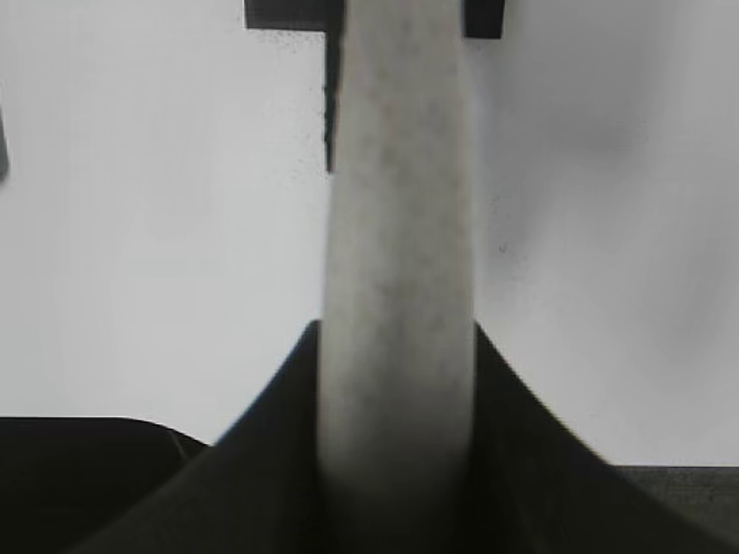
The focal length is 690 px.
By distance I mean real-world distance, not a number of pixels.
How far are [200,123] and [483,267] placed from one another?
0.115 m

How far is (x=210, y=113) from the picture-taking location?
0.752 feet

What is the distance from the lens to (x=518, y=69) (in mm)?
223

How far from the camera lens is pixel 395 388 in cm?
8.0

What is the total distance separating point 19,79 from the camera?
22.2 cm

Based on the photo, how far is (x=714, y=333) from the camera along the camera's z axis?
285mm

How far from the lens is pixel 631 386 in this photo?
29.9 centimetres

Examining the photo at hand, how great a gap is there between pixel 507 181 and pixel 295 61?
0.085 meters

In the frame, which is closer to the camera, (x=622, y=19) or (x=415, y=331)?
(x=415, y=331)

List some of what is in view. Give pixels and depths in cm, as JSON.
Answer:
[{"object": "pale knife handle", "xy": [398, 199], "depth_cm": 7.4}]

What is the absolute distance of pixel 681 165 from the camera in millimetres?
243

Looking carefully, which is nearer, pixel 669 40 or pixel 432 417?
pixel 432 417

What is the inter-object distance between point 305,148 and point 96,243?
8.4 centimetres

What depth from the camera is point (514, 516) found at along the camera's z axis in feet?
0.219

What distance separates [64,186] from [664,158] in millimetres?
210

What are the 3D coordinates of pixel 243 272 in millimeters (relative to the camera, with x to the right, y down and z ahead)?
(-47, -2, 263)

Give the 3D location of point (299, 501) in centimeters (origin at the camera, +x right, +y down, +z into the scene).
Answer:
(-0.7, 2.2, 7.2)

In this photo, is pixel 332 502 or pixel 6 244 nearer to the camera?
pixel 332 502
